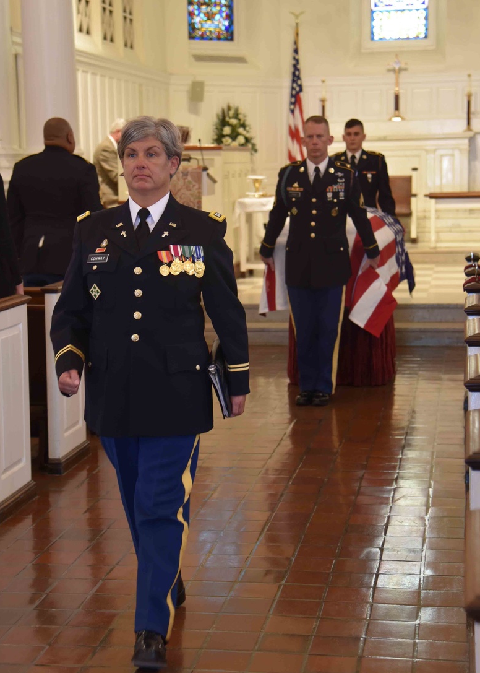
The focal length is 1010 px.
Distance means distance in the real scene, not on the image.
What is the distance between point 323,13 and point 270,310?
1021 centimetres

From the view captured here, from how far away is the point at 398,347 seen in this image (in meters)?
8.01

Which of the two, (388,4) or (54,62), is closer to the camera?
(54,62)

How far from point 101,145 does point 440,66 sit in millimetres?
8377

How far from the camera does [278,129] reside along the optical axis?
50.7 ft

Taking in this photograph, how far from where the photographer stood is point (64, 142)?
5.10 meters

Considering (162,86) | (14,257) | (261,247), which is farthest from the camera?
(162,86)

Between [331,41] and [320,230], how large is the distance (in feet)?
34.3

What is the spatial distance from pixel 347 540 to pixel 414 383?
2.94 m

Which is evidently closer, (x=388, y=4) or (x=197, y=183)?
(x=197, y=183)

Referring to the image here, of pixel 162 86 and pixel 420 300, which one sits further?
pixel 162 86

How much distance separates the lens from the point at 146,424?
2.73 metres

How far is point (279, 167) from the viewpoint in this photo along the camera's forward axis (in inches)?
613

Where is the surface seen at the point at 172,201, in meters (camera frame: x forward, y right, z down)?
(2.85, -0.19, -0.38)

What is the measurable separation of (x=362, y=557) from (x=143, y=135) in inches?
70.7

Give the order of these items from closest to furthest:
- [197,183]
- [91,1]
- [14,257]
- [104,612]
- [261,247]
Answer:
[104,612], [14,257], [261,247], [197,183], [91,1]

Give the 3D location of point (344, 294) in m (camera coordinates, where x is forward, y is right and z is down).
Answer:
(6.42, 0.67, -0.27)

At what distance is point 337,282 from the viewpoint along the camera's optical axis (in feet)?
19.4

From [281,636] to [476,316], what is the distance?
4.70 ft

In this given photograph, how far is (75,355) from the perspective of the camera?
2.79 metres

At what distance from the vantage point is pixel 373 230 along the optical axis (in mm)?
6386

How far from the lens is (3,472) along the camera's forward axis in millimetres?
4192

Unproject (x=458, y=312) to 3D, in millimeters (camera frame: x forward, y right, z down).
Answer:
(8431, 1824, -196)
